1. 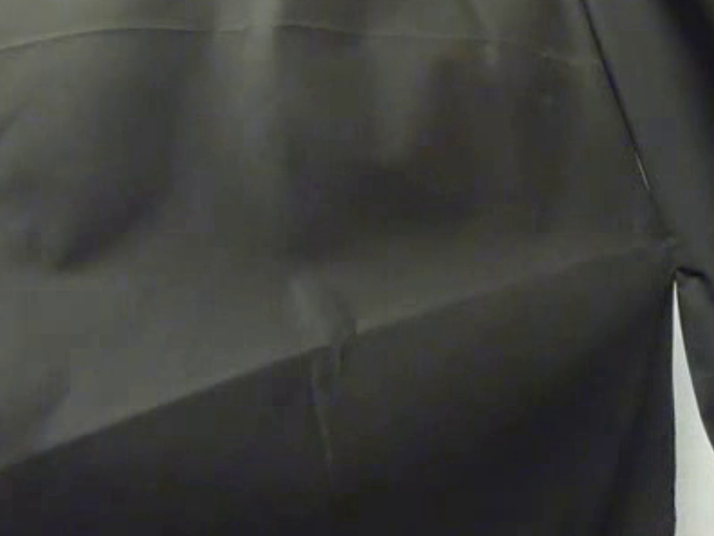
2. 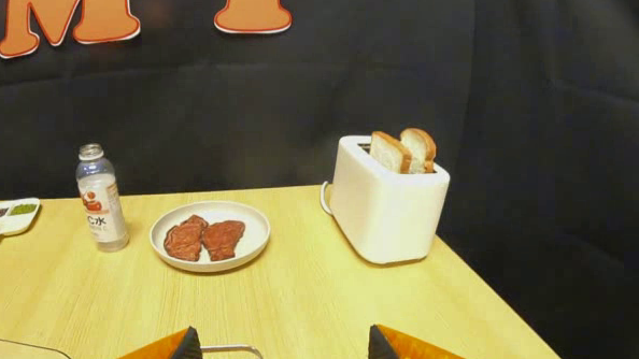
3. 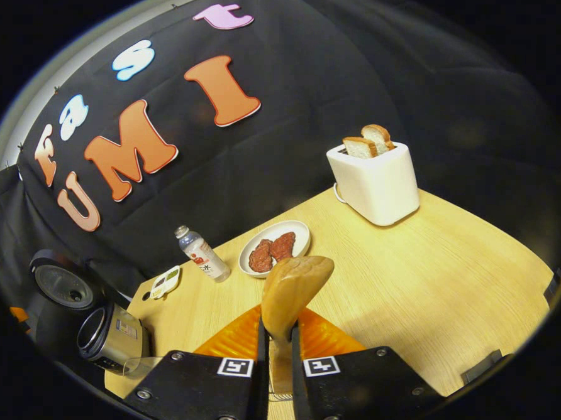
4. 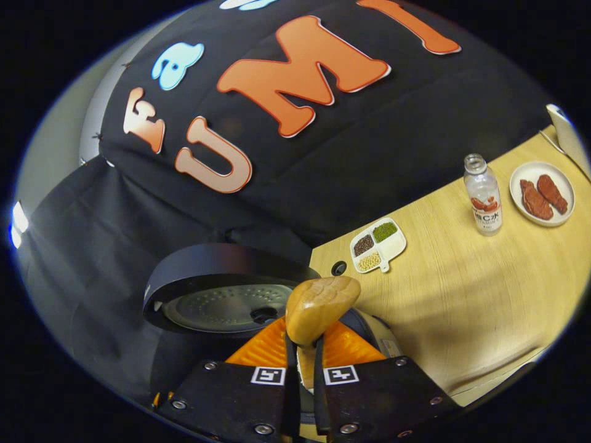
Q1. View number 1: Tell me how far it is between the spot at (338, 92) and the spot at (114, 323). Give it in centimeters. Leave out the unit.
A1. 36.5

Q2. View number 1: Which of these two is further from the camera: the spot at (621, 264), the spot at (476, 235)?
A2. spot at (621, 264)

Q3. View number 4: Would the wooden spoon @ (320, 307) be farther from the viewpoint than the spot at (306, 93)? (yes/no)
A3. no

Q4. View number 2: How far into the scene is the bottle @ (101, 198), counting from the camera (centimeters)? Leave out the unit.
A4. 46.2

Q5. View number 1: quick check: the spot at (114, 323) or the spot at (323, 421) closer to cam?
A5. spot at (114, 323)

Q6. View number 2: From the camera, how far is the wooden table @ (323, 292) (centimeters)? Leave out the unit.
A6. 46.2

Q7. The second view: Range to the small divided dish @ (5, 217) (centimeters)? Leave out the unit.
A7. 53.7

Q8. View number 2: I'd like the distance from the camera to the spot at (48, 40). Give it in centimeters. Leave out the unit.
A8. 52.7

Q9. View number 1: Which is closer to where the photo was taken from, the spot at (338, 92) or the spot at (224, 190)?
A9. spot at (224, 190)

